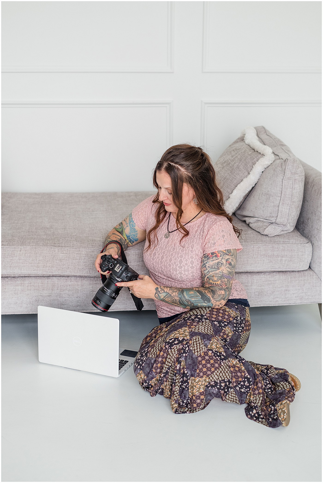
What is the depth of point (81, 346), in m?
1.742
